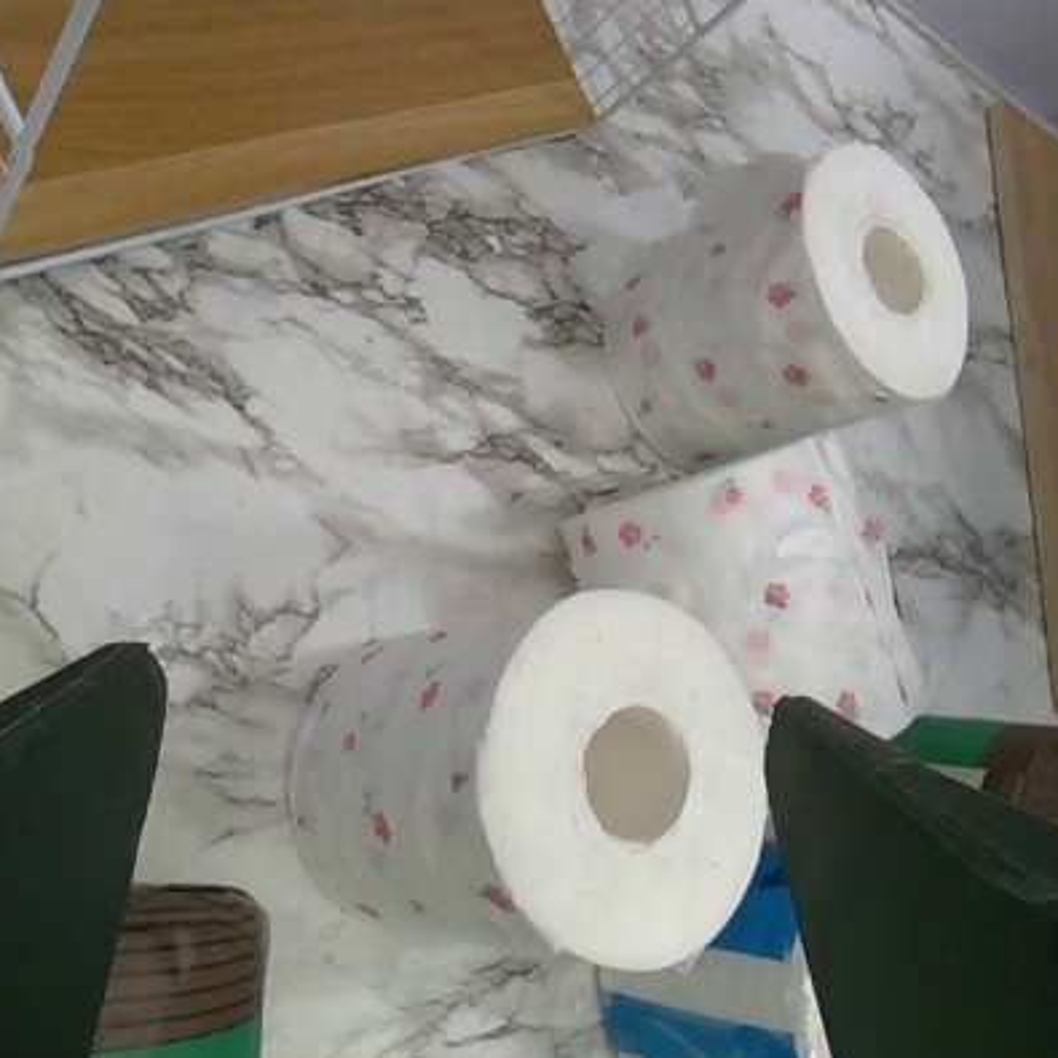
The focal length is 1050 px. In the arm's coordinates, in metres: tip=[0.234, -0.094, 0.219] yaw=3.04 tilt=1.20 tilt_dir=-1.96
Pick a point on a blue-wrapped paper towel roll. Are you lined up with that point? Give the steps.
Blue-wrapped paper towel roll: at (719, 1035)
Going straight down, the gripper lands at: (63, 786)
Error right in the image ≈ 0.207 m
Error up in the image ≈ -0.082 m
Image right, in the arm's axes = (cos(yaw), sin(yaw)) = (cos(3.04), sin(3.04)) = (-0.995, 0.101)
Image up, in the arm's axes = (-sin(yaw), cos(yaw)) = (-0.101, -0.995)
Move = error right × image right + error up × image up = 0.207 × (-0.995, 0.101) + (-0.082) × (-0.101, -0.995) = (-0.198, 0.102) m
Target = tip + move = (0.234, -0.094) + (-0.198, 0.102) = (0.036, 0.008) m
Length of the move = √((-0.198)² + 0.102²) = 0.223 m
Lined up (within 0.02 m)? 0.223 ≥ 0.02, so no
